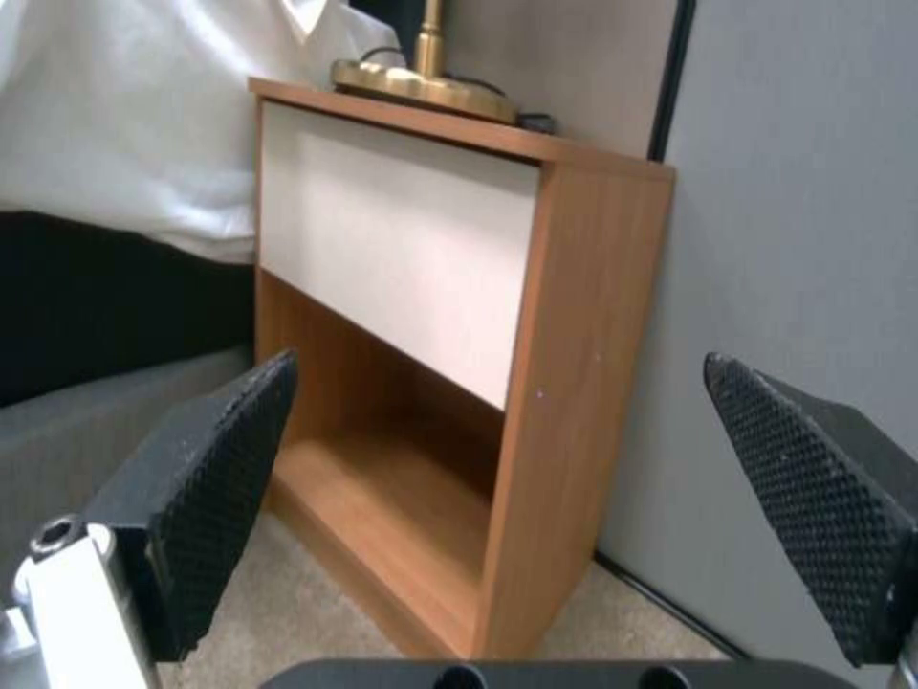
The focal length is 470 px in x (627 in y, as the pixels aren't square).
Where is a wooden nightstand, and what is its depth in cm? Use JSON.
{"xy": [460, 336], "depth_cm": 35.4}
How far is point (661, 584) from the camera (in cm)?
63.5
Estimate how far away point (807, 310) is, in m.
0.478
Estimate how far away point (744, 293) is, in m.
0.513
